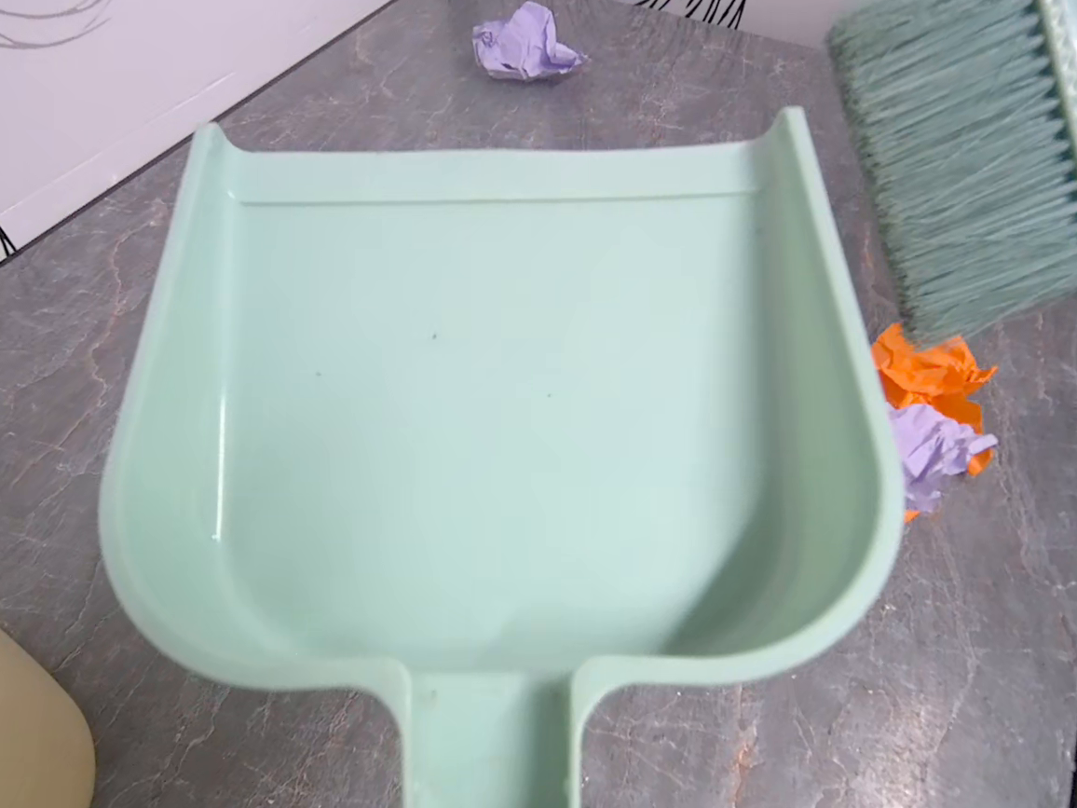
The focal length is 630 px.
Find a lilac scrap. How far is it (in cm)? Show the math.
Position in the image: (516, 47)
Opposite edges: (483, 67), (555, 33)
Size in pixels = √((555 − 483)² + (67 − 33)²) = 80 px
Real size ≈ 7.0 cm
Depth = focal length × real size ÷ size in pixels = 630 × 7.0 ÷ 80 = 55.1 cm
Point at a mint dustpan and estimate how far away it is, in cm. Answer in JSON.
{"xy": [504, 462], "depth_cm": 13.8}
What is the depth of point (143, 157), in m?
0.563
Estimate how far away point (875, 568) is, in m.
0.099
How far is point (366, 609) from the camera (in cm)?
13.1
